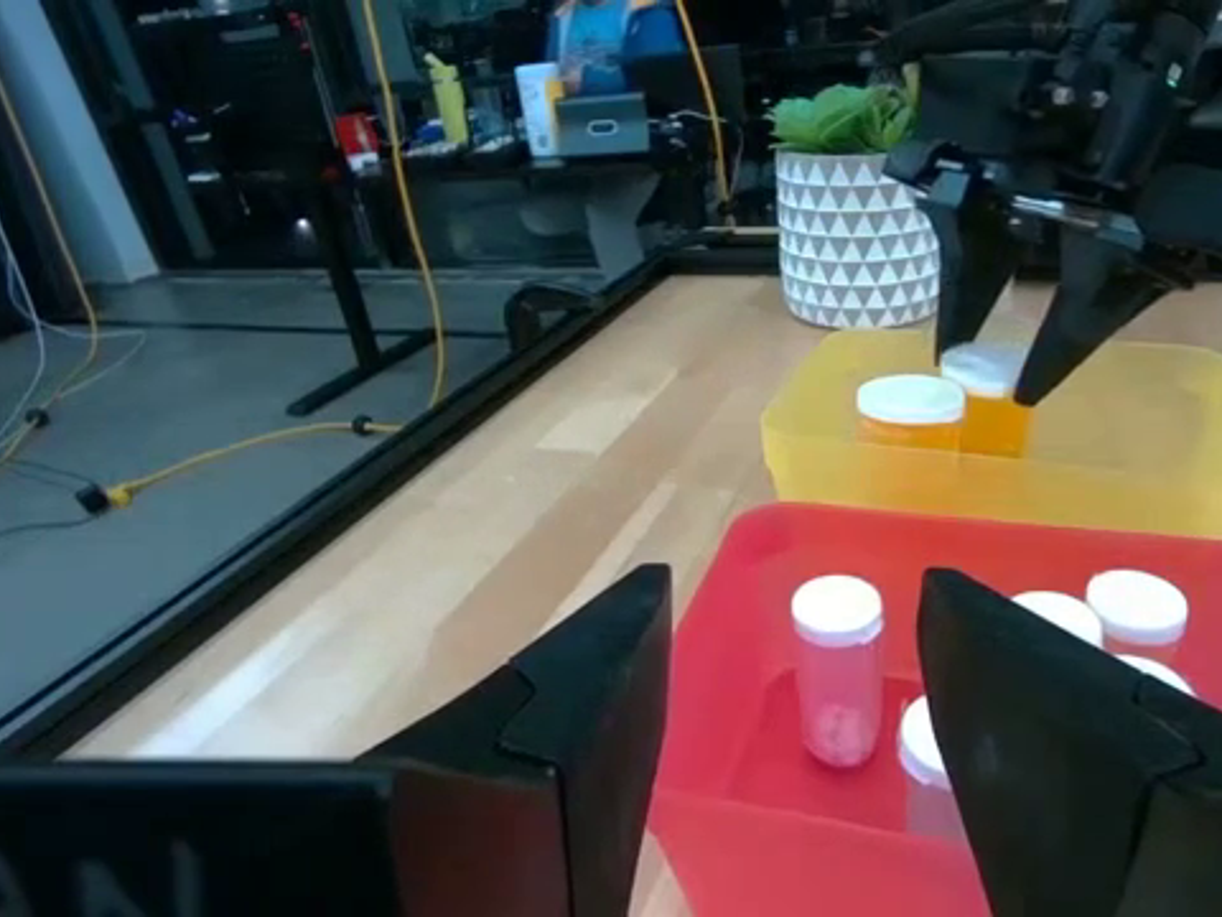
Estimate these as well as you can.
- Assuming grippers parked at each side edge of the image and the closer one picks things up, will the left gripper pick up the white cap at (833,599)?
- no
- If only the right half of the picture were kept, would the part of the yellow bin at (1167,393) be cropped out?
- no
